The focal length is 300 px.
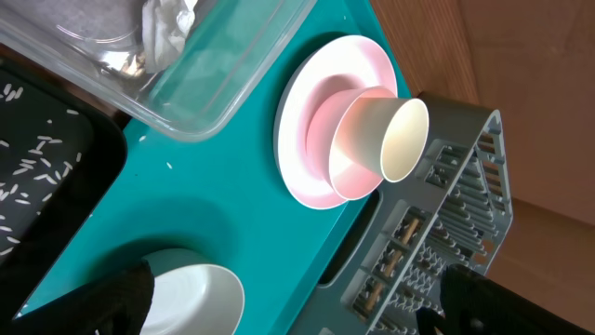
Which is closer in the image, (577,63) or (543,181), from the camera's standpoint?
(577,63)

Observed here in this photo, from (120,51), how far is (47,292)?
172 millimetres

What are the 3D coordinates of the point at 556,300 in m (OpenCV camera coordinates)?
(0.884, 0.452, 1.022)

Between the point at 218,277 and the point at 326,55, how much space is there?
0.226 metres

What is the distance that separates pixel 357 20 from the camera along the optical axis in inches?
12.23

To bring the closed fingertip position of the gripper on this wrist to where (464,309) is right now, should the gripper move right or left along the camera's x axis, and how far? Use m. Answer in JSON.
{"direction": "right", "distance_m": 0.047}

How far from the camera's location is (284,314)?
395 millimetres

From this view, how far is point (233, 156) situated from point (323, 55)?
0.122 metres

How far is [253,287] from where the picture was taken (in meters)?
0.342

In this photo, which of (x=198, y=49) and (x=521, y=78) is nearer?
(x=198, y=49)

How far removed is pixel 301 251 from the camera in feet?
1.248

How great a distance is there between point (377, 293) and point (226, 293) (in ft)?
0.634

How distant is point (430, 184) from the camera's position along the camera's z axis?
15.05 inches

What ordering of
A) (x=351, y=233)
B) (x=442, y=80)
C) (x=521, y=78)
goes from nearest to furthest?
1. (x=351, y=233)
2. (x=442, y=80)
3. (x=521, y=78)

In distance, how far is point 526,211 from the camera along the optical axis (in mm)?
1146

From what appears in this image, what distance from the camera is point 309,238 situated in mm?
382

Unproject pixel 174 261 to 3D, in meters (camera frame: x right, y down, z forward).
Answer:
(-0.096, 0.073, 0.234)

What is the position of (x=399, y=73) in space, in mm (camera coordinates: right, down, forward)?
(126, -118, 374)

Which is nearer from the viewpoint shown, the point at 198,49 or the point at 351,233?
the point at 198,49

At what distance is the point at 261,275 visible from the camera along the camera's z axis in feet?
1.136

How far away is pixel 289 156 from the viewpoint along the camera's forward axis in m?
0.298

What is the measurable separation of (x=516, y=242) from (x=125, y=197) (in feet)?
4.419

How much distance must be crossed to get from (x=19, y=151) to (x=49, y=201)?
3.5 centimetres

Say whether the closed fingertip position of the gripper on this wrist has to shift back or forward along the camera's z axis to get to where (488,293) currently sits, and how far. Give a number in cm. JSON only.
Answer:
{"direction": "back", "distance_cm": 2.2}

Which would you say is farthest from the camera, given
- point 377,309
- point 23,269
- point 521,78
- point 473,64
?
point 521,78

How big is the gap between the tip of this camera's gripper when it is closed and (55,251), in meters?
0.160

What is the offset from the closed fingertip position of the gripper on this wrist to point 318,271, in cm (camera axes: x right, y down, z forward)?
(2.8, 10.5, 30.8)
